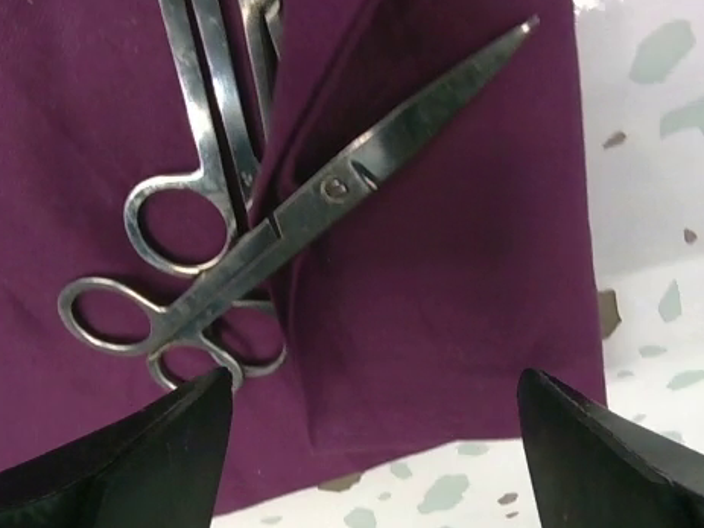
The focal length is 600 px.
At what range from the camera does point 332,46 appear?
11.8cm

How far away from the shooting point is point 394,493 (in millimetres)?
219

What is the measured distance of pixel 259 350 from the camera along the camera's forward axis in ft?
0.561

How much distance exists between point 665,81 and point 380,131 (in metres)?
0.064

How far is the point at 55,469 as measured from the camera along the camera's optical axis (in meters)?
0.085

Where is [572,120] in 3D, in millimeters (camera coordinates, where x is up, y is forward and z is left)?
(30, 127, -47)

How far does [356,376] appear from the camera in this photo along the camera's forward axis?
0.551 feet

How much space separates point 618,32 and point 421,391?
10.2 centimetres

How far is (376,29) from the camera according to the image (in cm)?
11.8

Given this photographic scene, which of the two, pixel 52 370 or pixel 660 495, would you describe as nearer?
pixel 660 495

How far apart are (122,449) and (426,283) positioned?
0.084 m

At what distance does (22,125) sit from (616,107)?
129 mm

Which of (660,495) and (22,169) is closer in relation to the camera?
(660,495)

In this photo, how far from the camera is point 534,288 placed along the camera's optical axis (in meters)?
0.151

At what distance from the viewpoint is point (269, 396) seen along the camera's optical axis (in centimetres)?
18.2

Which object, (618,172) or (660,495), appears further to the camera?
(618,172)

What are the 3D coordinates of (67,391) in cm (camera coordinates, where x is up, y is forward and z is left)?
(-3.8, 18.0, 8.5)

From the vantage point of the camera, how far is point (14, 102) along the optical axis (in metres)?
0.129

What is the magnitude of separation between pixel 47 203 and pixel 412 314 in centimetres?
9.2

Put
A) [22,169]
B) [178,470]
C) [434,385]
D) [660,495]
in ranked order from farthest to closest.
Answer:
[434,385], [22,169], [178,470], [660,495]

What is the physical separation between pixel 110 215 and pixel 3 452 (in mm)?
106

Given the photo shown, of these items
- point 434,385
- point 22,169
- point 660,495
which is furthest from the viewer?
point 434,385

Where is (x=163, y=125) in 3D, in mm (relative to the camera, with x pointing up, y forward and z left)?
(29, 133, 40)
